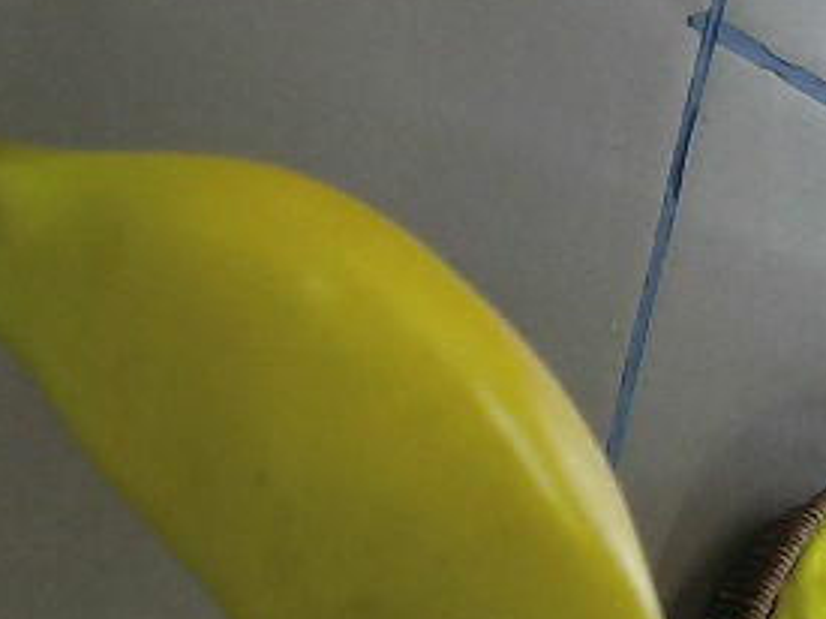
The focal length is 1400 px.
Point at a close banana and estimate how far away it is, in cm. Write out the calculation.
Location: (346, 446)
Edges: (179, 553), (455, 278)
Apparent size = √((455 - 179)² + (553 - 278)²) = 390 px
Actual size ≈ 4.1 cm
Distance = focal length × actual size / apparent size = 1400 × 4.1 / 390 = 14.7 cm
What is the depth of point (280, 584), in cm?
14.1
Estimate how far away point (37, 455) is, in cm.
37.4
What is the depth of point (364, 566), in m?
0.136
